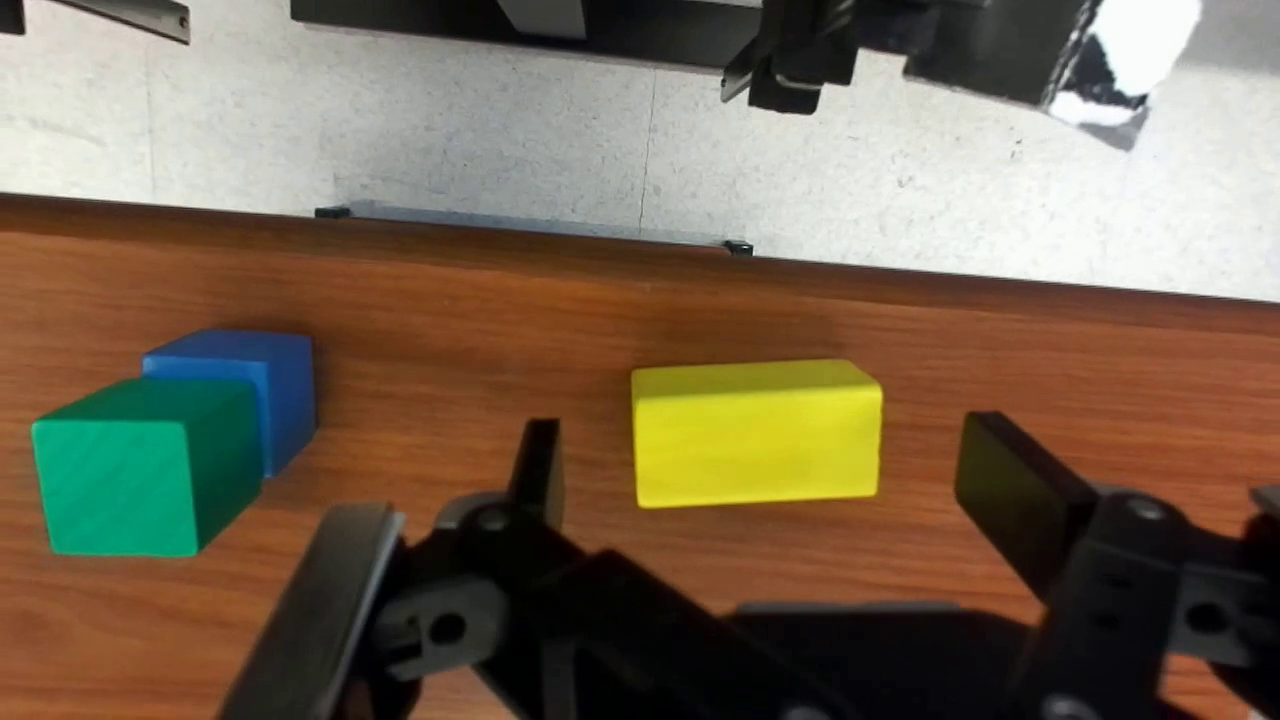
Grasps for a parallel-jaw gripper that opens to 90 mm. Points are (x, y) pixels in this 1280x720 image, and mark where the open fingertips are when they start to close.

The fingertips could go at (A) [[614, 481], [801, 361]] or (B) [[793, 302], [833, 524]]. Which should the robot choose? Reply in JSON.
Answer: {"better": "B", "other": "finger_hits_object"}

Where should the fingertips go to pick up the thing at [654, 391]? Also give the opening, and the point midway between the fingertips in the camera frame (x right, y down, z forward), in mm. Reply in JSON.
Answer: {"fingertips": [[740, 327], [747, 511]], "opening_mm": 53, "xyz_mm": [28, 16, 202]}

